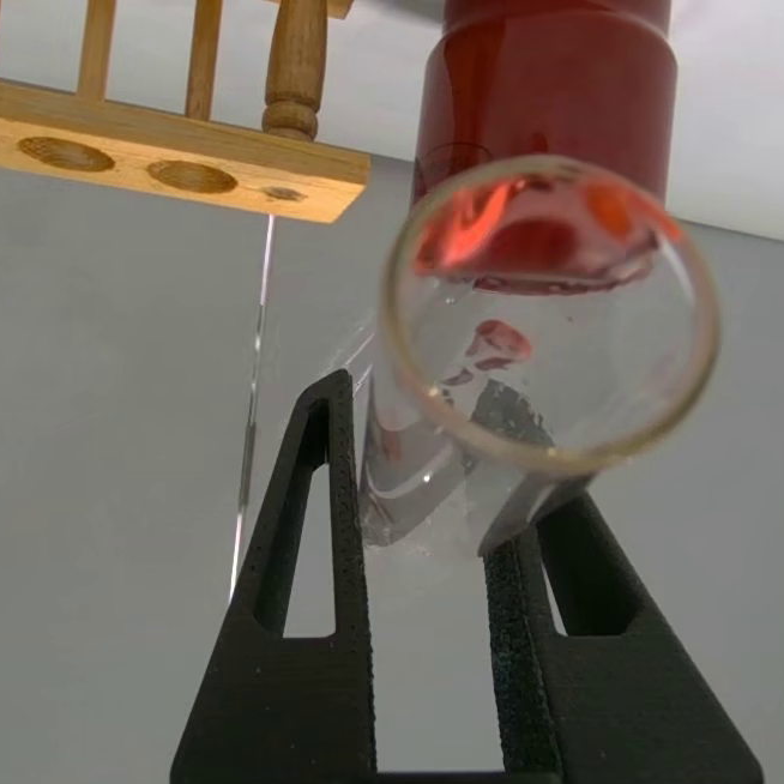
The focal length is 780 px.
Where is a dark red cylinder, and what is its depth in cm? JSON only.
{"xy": [550, 85], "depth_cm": 21.1}
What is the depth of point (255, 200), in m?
0.206
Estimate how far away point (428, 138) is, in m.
0.236
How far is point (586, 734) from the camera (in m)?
0.071
